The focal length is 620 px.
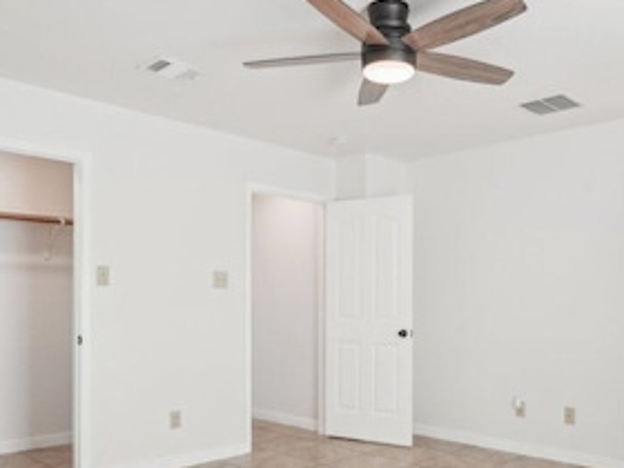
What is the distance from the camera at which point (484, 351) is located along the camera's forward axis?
4.94 m

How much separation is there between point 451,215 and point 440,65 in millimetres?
2653

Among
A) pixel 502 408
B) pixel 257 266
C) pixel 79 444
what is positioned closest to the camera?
pixel 79 444

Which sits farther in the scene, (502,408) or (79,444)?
(502,408)

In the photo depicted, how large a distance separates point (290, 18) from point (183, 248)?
7.15ft

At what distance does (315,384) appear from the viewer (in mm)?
5660

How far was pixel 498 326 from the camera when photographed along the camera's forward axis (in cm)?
487

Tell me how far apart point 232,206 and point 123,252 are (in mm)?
952

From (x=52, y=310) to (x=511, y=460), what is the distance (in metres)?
3.87

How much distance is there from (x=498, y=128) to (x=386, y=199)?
3.51 feet

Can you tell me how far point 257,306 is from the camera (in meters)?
6.34

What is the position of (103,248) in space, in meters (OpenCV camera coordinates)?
(-1.35, 0.12, 4.24)

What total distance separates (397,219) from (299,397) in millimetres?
1984

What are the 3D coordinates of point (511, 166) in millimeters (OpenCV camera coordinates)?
(1606, -526, 4909)

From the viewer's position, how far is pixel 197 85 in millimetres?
3888

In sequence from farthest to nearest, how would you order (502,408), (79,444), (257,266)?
(257,266) → (502,408) → (79,444)

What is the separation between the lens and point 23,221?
5.21 m

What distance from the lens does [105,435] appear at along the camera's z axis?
13.5 feet

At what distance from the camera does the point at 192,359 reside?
4583 millimetres

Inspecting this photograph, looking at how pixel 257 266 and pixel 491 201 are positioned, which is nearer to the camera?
pixel 491 201

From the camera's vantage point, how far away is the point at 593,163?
4405 millimetres

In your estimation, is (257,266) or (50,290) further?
(257,266)

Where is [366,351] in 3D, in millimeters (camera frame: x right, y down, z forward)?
(476, 997, 5143)
